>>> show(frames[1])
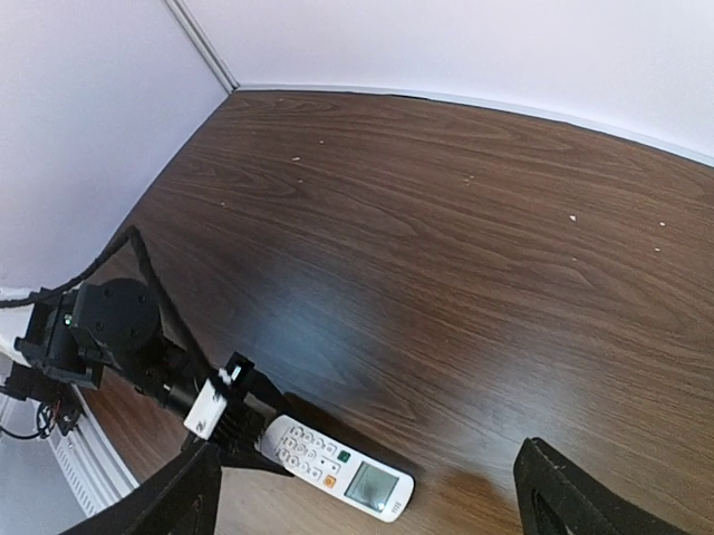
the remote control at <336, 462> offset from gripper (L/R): left 1.0 in
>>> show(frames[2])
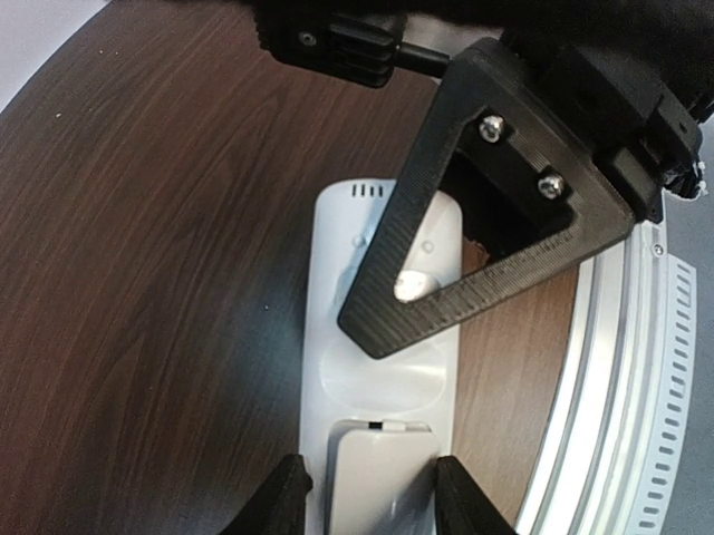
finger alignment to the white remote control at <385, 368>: right 0.1 in; up 1.0 in
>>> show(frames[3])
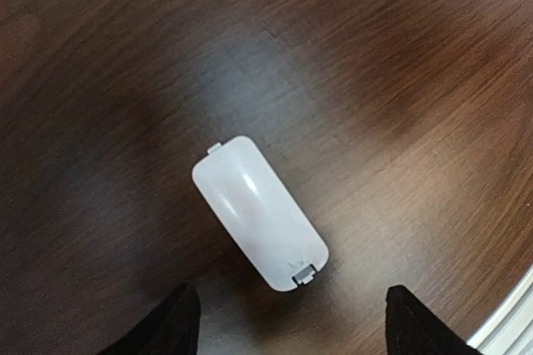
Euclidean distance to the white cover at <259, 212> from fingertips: 1.5 in
